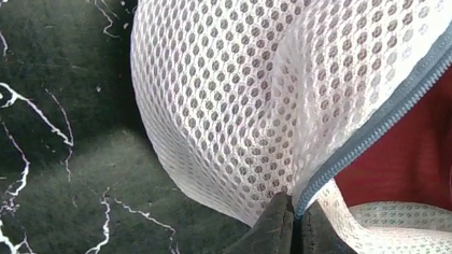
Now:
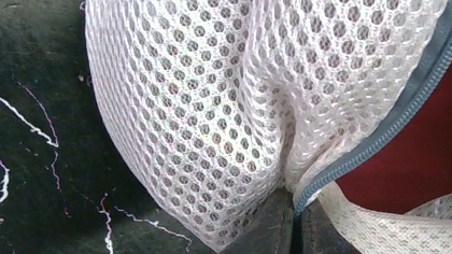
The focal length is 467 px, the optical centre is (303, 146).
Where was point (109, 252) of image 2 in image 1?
[105, 238]
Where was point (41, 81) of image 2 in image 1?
[65, 89]
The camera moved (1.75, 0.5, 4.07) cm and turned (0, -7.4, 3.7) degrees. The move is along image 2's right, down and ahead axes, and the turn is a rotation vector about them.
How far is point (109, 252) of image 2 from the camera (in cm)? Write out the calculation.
Match in image 1: (105, 238)
Lens distortion: small
Without the rotation = (105, 238) rotated by (0, 7.4, -3.7) degrees = (179, 244)
Disparity in x = 179 − 109 = 70 px
Pixels from centre = 179 − 303 = -124 px
Depth = (focal length × move right − pixels from centre × move ahead) / disparity = (467 × 1.75 − (-124) × 4.07) / 70 = (817.25 − (-504.68)) / 70 = 1321.93 / 70 = 18.9 cm
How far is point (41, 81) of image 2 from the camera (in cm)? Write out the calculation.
Match in image 1: (65, 89)
Lens distortion: small
Without the rotation = (65, 89) rotated by (0, 7.4, -3.7) degrees = (134, 105)
Disparity in x = 134 − 41 = 93 px
Pixels from centre = 134 − 303 = -169 px
Depth = (focal length × move right − pixels from centre × move ahead) / disparity = (467 × 1.75 − (-169) × 4.07) / 93 = (817.25 − (-687.83)) / 93 = 1505.08 / 93 = 16.2 cm
